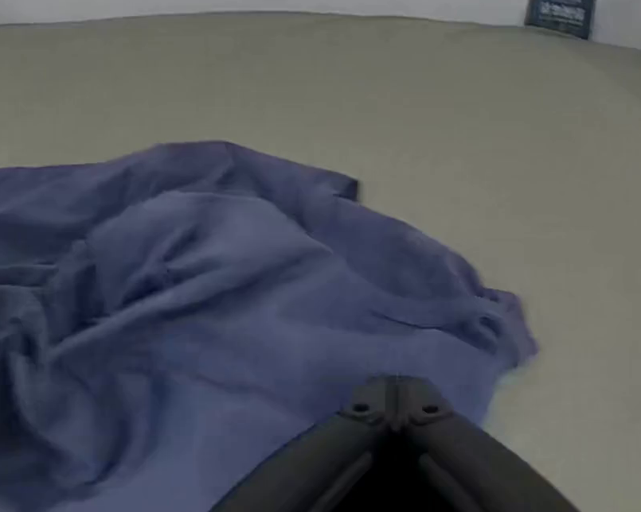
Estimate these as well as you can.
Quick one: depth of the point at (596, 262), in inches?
11.6 inches

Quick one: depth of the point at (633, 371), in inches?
9.0 inches

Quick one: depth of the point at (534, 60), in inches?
25.6 inches

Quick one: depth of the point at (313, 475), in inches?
3.0 inches

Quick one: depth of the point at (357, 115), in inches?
18.5 inches

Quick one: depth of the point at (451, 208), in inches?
13.7 inches

